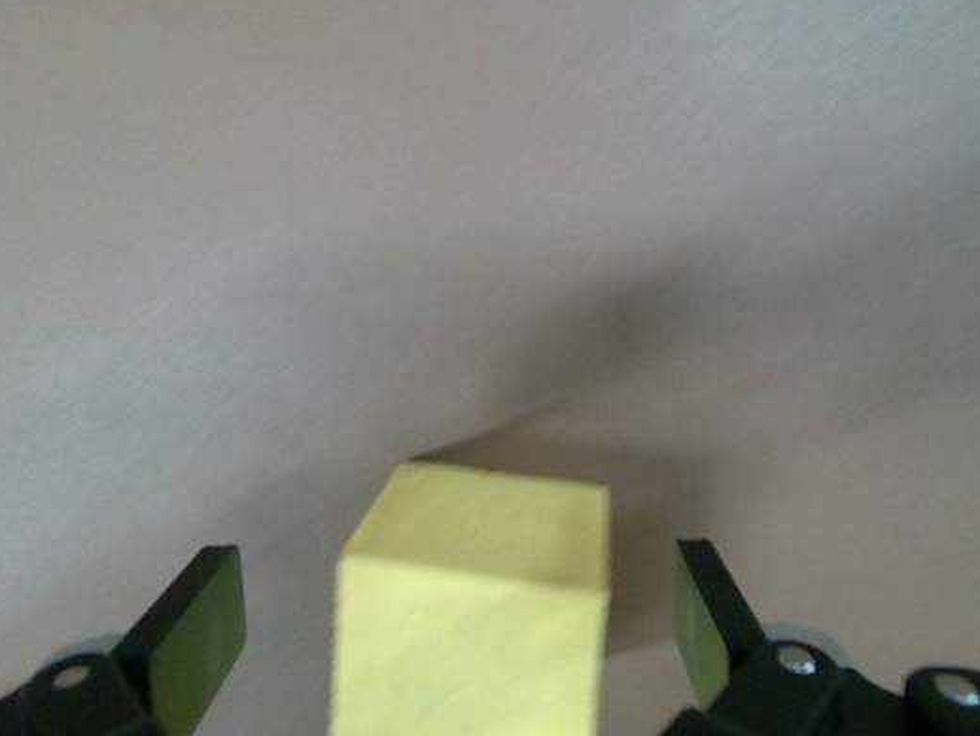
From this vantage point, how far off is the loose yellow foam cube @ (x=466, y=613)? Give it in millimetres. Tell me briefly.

170 mm.

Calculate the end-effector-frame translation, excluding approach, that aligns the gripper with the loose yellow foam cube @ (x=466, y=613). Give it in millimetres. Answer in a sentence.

The move is 1 mm to the right and 18 mm down.

